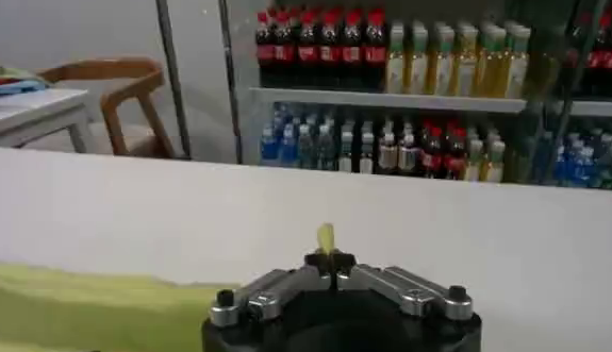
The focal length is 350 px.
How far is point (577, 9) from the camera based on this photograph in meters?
0.852

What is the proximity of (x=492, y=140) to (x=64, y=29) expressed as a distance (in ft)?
7.256

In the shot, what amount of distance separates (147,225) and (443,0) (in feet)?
4.408

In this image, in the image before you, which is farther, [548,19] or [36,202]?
[548,19]

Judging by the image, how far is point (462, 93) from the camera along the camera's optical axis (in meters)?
1.096

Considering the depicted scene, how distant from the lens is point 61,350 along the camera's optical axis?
0.841 feet

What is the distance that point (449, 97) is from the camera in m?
1.095

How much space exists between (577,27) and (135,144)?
60.85 inches

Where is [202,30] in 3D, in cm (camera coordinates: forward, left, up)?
(178.9, 51.2, 72.4)

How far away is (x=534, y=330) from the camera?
25.3 centimetres

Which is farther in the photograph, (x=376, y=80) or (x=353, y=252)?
(x=376, y=80)

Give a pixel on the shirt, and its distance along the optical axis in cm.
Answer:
(94,313), 28.5 cm

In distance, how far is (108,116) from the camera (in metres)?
1.248

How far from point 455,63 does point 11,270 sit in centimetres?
113.0

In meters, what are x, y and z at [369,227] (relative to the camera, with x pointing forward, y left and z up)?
(0.378, -0.069, -0.055)

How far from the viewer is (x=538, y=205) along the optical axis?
1.329 feet

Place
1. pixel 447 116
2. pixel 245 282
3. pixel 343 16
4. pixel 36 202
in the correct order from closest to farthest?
pixel 245 282 < pixel 36 202 < pixel 343 16 < pixel 447 116

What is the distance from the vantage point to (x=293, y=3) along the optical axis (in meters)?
1.400
